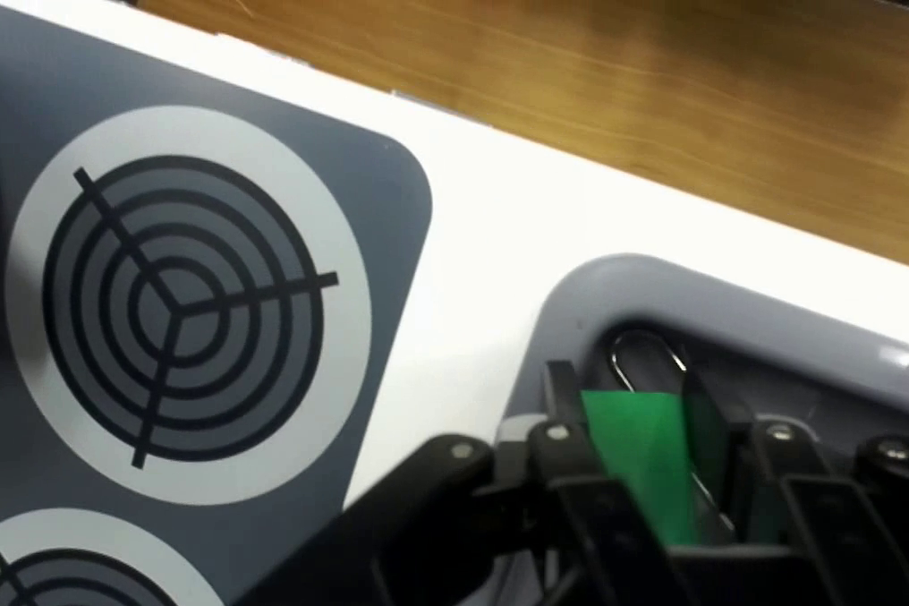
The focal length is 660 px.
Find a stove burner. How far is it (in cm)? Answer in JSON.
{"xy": [182, 283], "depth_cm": 19.3}
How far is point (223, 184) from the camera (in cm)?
18.6
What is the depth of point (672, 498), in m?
0.160
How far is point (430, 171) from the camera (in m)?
0.177
